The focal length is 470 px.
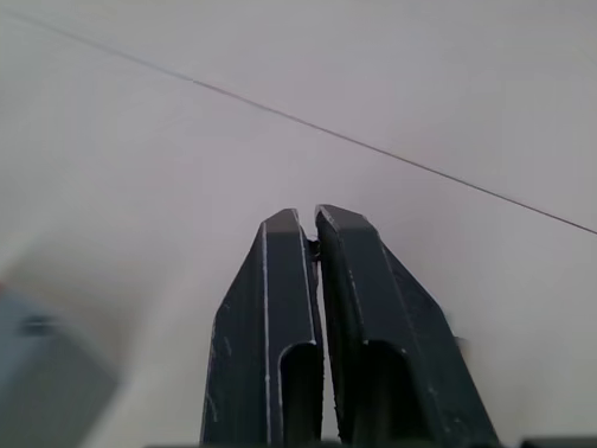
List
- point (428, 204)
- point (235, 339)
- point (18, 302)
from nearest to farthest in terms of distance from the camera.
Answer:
point (235, 339)
point (18, 302)
point (428, 204)

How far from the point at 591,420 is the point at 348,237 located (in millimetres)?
123

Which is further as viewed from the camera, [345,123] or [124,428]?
[345,123]

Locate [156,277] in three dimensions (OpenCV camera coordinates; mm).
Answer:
(-62, 24, 201)

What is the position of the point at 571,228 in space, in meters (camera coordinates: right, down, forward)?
(0.112, 0.002, 0.196)

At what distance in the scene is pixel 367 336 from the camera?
0.208 feet

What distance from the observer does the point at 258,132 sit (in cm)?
26.0

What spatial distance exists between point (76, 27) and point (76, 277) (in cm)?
27.4

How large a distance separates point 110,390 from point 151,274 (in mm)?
51

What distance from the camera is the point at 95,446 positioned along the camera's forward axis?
0.161 m

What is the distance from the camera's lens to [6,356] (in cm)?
12.7

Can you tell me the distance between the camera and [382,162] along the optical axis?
0.760 feet

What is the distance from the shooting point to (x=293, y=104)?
27.1cm

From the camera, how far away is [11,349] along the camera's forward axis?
0.128 meters

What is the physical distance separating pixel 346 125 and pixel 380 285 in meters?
0.194

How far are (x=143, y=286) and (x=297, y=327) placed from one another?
15.2cm

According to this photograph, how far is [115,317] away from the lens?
19.1cm

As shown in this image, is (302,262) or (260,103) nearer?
(302,262)

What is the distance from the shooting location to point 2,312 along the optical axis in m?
0.132

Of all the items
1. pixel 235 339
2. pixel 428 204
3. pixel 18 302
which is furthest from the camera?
pixel 428 204

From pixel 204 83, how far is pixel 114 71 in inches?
3.02

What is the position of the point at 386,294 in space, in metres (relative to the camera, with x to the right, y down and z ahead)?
(0.013, 0.010, 0.069)

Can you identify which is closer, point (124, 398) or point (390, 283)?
point (390, 283)
